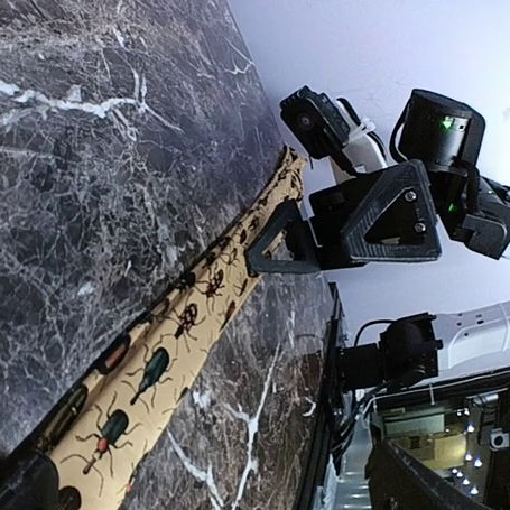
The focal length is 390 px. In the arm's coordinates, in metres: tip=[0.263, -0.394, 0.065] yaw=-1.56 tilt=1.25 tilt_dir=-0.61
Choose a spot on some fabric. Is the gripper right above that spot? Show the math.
Fabric: pixel (113, 417)
Where the gripper would land: (97, 466)
Gap right in the picture ≈ 0.008 m
Gap up in the picture ≈ 0.017 m
Picture right, in the arm's axes = (cos(yaw), sin(yaw)) = (cos(-1.56), sin(-1.56)) = (0.011, -1.000)
Picture up, in the arm's axes = (-sin(yaw), cos(yaw)) = (1.000, 0.011)
Move = gap right × picture right + gap up × picture up = 0.008 × (0.011, -1.000) + 0.017 × (1.000, 0.011) = (0.017, -0.008) m
Goal = tip + move = (0.263, -0.394) + (0.017, -0.008) = (0.280, -0.402) m
Length of the move = √(0.017² + (-0.008)²) = 0.019 m
Lined up (within 0.02 m)? 0.019 < 0.02, so yes
